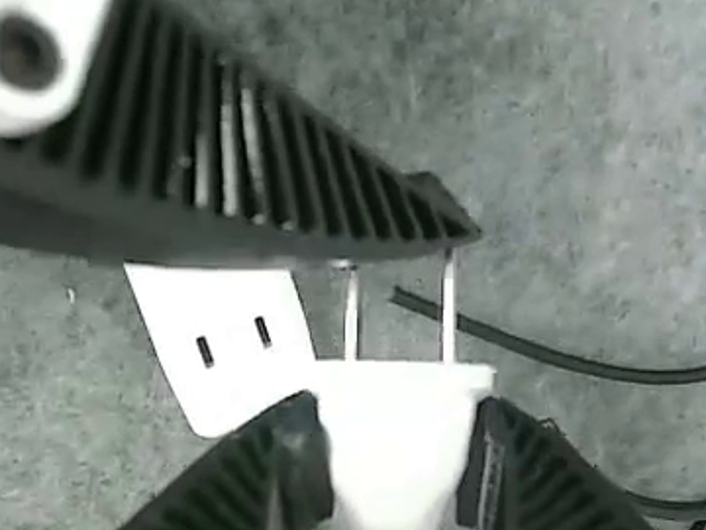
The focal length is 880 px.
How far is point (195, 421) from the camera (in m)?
0.177
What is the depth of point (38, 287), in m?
0.183
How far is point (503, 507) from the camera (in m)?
0.107
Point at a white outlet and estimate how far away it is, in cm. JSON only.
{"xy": [230, 332], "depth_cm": 17.6}
